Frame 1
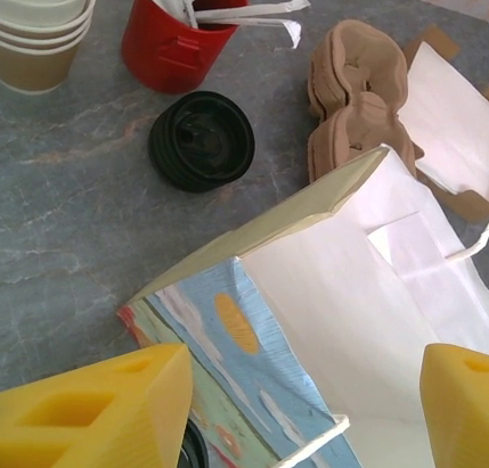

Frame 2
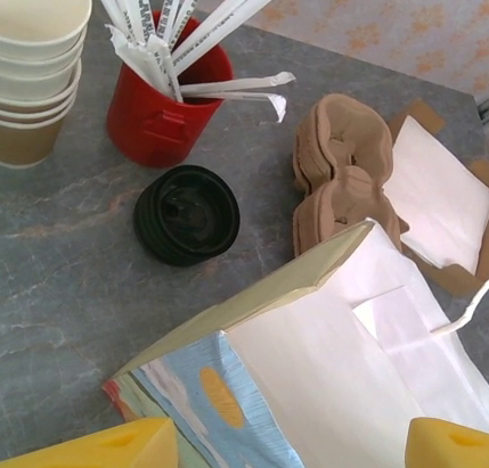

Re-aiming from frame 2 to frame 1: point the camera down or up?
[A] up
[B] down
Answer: B
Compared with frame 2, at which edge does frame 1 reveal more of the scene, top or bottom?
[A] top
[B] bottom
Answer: B
